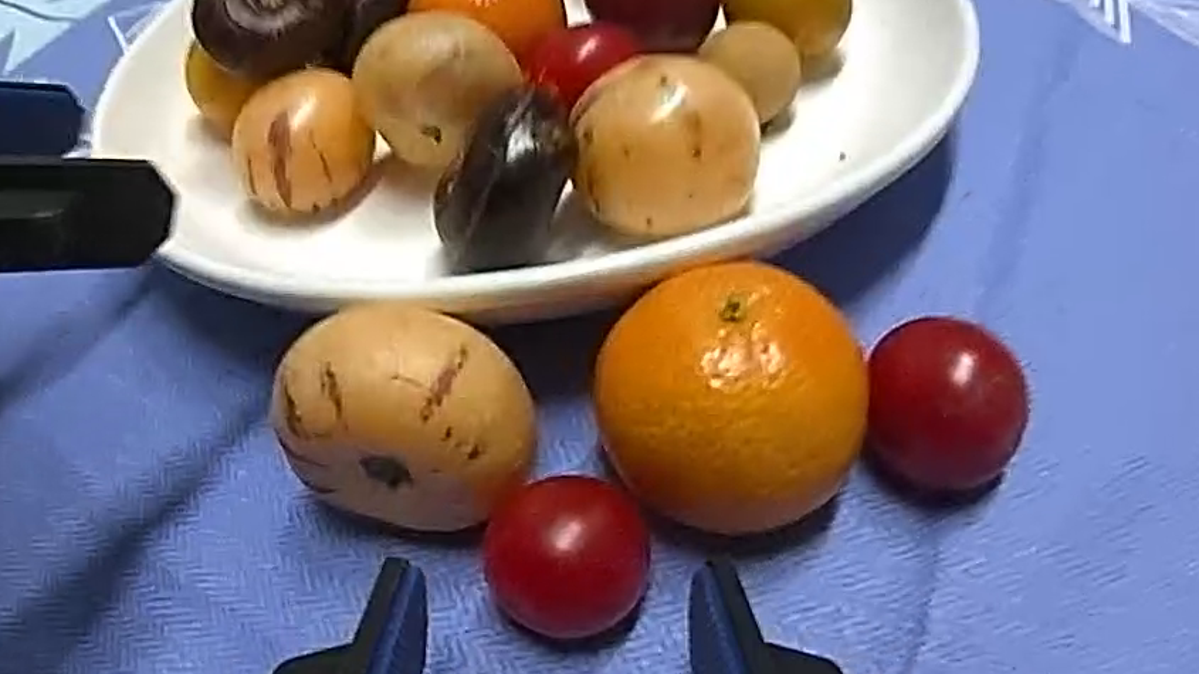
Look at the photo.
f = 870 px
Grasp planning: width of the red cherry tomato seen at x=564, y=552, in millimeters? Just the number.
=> 27
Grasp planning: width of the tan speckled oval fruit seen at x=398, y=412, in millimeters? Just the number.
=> 45
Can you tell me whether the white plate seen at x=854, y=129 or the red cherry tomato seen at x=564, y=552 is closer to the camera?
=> red cherry tomato
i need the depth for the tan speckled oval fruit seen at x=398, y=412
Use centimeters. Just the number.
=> 13.3
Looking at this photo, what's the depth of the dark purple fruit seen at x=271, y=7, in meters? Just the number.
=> 0.202
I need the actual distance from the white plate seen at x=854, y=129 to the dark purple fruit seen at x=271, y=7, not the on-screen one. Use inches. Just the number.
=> 6.0
